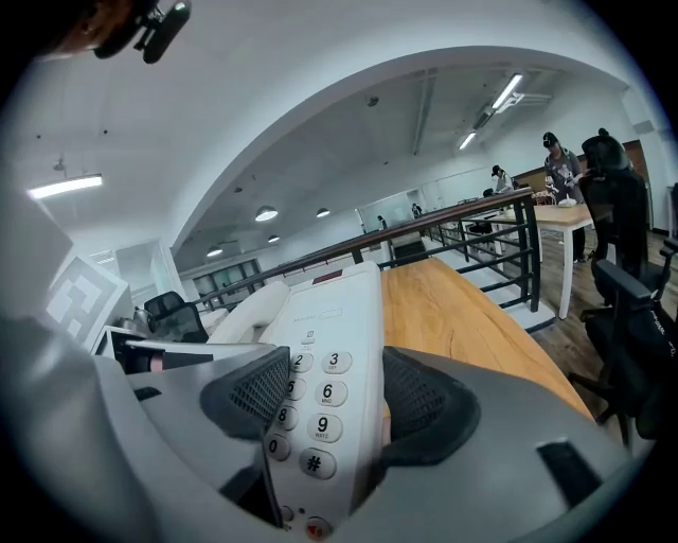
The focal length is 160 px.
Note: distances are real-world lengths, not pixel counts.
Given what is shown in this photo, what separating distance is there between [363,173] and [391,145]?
1.499 m

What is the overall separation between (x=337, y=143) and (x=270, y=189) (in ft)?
7.950

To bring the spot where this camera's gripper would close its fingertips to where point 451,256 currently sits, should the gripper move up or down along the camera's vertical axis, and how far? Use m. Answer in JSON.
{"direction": "up", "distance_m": 0.292}

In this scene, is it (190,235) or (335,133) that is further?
(190,235)

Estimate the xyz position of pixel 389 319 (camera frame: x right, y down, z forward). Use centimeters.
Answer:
(15.2, 15.2, 44.7)

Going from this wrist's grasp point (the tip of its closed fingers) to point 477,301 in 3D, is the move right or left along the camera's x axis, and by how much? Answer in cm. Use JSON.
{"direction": "right", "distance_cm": 38.2}

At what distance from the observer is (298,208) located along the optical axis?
250.75 inches

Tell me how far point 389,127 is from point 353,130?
1012 millimetres

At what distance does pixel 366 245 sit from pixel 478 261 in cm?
181.9

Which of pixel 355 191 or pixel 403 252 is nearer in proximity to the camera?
pixel 403 252

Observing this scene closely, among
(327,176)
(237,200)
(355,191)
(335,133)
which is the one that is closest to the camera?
(335,133)

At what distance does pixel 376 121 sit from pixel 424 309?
439.3cm

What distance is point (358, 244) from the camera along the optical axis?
42.70 inches

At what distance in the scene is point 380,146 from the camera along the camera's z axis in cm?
405.2

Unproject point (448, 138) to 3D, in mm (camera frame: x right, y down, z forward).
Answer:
(3708, -4347, 3818)

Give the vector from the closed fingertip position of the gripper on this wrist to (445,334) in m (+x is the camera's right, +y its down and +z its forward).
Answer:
(0.245, 0.094, 0.193)

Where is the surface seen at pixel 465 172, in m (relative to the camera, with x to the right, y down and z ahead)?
(4.738, -3.557, 4.459)

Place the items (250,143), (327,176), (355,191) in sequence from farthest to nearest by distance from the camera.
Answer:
1. (355,191)
2. (327,176)
3. (250,143)

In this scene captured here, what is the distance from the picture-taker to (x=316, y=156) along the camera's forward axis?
3.735 metres

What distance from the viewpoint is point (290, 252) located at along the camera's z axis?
6.921 metres

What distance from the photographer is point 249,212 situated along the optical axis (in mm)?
5179

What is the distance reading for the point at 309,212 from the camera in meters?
6.580

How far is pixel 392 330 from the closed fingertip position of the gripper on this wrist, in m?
0.345

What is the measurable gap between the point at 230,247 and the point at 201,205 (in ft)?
13.284

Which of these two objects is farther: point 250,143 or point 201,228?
point 201,228

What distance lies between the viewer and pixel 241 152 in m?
1.159

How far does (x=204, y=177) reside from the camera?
142.2 centimetres
